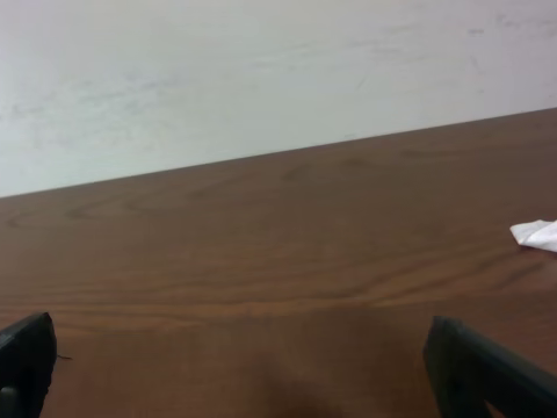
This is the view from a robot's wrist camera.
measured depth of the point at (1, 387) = 70 millimeters
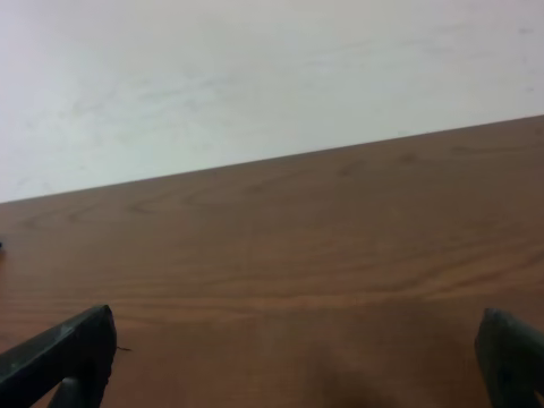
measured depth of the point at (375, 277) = 336 millimeters
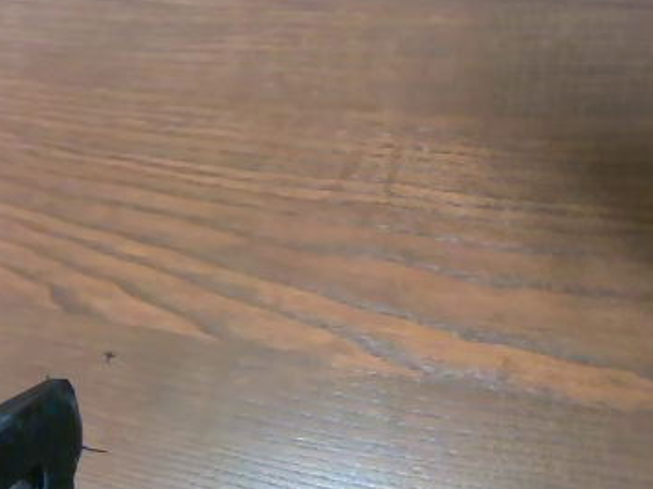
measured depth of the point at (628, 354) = 243 millimeters
